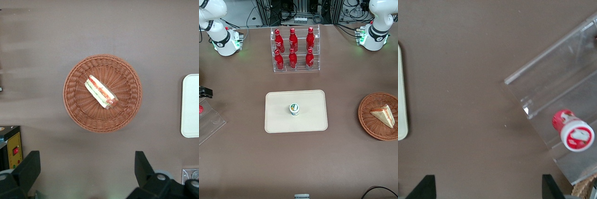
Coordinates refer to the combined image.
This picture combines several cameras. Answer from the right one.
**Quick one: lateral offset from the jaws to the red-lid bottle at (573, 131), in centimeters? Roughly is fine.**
For the red-lid bottle at (573, 131): 13 cm right.

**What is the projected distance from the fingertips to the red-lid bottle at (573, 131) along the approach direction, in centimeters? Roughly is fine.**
That'd be 16 cm.

